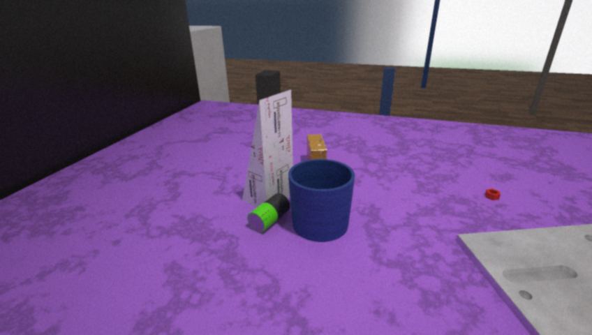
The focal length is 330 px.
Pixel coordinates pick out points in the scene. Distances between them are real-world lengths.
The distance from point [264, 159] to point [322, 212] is 117 mm.
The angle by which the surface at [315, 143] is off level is 0 deg.
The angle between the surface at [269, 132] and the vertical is 0 deg.
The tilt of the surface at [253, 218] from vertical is 0 deg.
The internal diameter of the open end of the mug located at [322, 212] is 82 mm.
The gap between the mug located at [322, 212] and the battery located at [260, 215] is 8 mm.
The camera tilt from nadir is 62 deg.
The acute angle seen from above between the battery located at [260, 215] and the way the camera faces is 35 deg.
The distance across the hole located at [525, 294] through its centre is 12 mm.
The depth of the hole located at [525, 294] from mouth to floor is 8 mm.
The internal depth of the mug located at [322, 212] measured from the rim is 77 mm.
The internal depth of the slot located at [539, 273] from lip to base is 7 mm.
